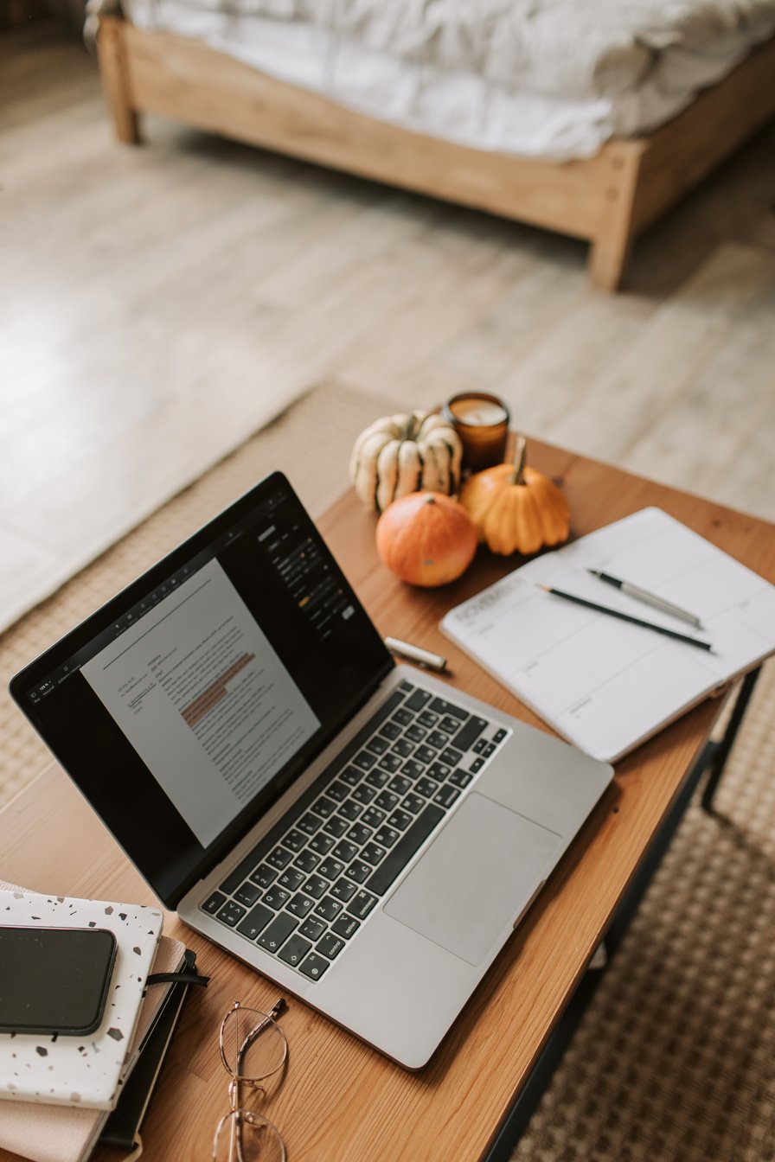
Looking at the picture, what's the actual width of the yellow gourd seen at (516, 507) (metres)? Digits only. 0.10
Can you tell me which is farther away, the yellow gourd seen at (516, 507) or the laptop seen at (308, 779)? yellow gourd
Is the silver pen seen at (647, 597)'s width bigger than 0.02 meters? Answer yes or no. No.
